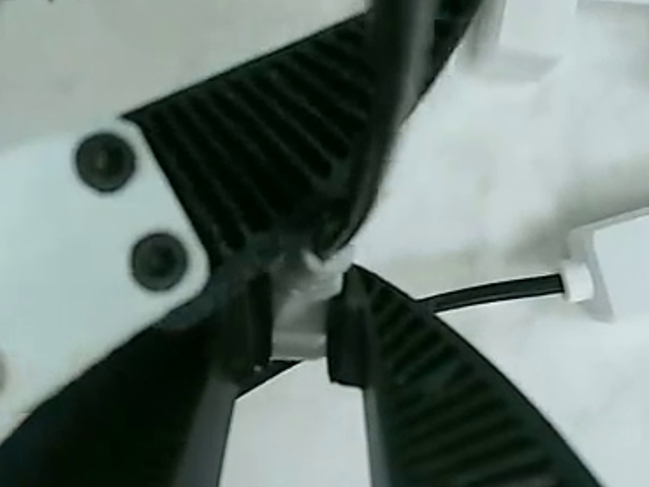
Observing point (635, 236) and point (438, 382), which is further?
point (635, 236)

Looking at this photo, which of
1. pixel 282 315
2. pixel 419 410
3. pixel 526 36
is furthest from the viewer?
pixel 526 36

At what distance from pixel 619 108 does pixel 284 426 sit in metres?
0.138

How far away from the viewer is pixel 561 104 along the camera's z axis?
24.2 centimetres

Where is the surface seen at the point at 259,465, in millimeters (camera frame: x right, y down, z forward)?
(-18, 62, 231)

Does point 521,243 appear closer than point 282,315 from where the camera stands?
No

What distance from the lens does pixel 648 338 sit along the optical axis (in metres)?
0.235

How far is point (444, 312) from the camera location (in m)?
0.237

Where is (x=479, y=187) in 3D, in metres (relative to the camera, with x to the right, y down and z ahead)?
(0.046, -0.017, 0.239)

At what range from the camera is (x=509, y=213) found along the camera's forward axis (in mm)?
239

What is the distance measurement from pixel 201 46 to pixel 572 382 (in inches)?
5.82

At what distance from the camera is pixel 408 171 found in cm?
23.9

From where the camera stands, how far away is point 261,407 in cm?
23.3

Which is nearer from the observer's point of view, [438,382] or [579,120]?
[438,382]

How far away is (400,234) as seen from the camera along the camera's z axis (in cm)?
23.8

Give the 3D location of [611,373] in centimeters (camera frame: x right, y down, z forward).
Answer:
(8.2, 3.7, 23.4)

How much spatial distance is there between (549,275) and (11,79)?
16.8 centimetres

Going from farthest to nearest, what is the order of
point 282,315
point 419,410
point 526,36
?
1. point 526,36
2. point 282,315
3. point 419,410

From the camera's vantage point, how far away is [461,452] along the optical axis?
0.304ft

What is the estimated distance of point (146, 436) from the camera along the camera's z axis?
0.312ft

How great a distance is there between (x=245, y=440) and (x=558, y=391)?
0.296 feet
